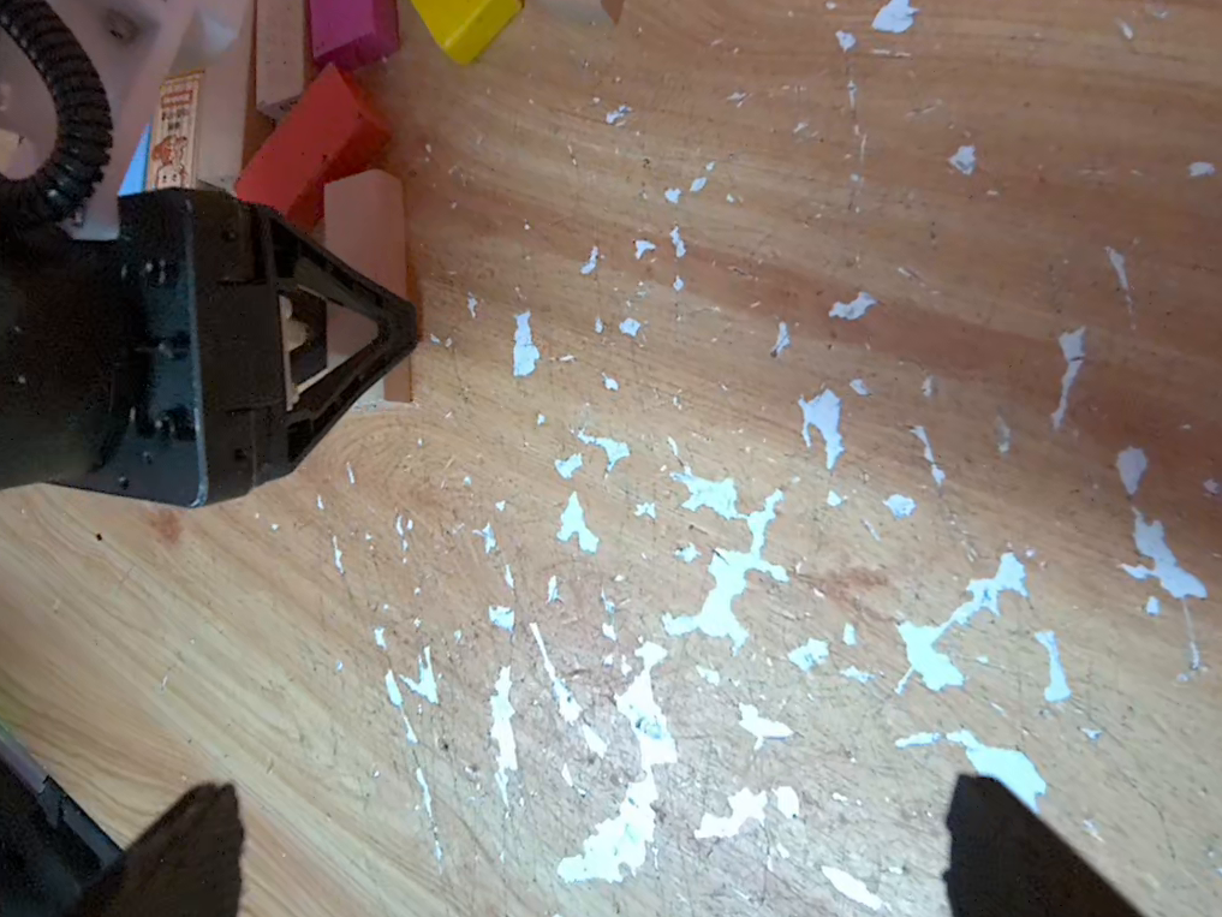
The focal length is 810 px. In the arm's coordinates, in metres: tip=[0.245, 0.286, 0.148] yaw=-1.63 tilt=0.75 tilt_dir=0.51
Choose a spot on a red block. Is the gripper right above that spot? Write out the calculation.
Red block: at (328, 140)
Where the gripper would land: (827, 644)
Gap right in the image: about -0.165 m
Gap up in the image: about 0.153 m
Image right, in the arm's axes = (cos(yaw), sin(yaw)) = (cos(-1.63), sin(-1.63)) = (-0.059, -0.998)
Image up, in the arm's axes = (-sin(yaw), cos(yaw)) = (0.998, -0.059)
Move = gap right * image right + gap up * image up = -0.165 * (-0.059, -0.998) + 0.153 * (0.998, -0.059) = (0.162, 0.156) m
New position = tip + move = (0.245, 0.286) + (0.162, 0.156) = (0.407, 0.442) m
Distance to move = sqrt(0.162^2 + 0.156^2) = 0.225 m
Lined up (within 0.02 m)? 0.225 >= 0.02, so no
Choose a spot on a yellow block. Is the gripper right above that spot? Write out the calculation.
Yellow block: at (465, 0)
Where the gripper would land: (827, 644)
Gap right in the image: about -0.108 m
Gap up in the image: about 0.189 m
Image right, in the arm's axes = (cos(yaw), sin(yaw)) = (cos(-1.63), sin(-1.63)) = (-0.059, -0.998)
Image up, in the arm's axes = (-sin(yaw), cos(yaw)) = (0.998, -0.059)
Move = gap right * image right + gap up * image up = -0.108 * (-0.059, -0.998) + 0.189 * (0.998, -0.059) = (0.195, 0.097) m
New position = tip + move = (0.245, 0.286) + (0.195, 0.097) = (0.440, 0.383) m
Distance to move = sqrt(0.195^2 + 0.097^2) = 0.218 m
Lined up (within 0.02 m)? 0.218 >= 0.02, so no
